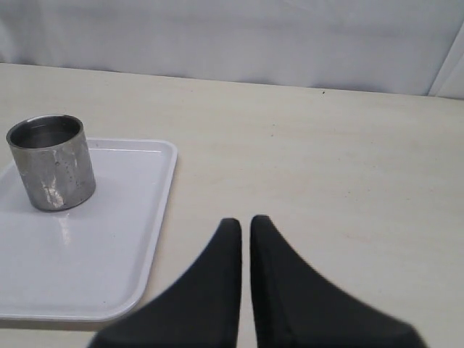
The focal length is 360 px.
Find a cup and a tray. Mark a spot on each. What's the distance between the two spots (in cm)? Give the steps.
Cup: pixel (53, 162), depth ≈ 36.0 cm
Tray: pixel (88, 254), depth ≈ 34.3 cm
Offset in the image plane ≈ 9.7 cm
Depth offset = 36.0 - 34.3 = 1.7 cm
Distance = √(offset in the image plane² + depth offset²) = √(9.7² + 1.7²) = 9.8 cm
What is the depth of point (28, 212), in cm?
38.4
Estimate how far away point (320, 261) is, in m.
0.348
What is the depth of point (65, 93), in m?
0.629
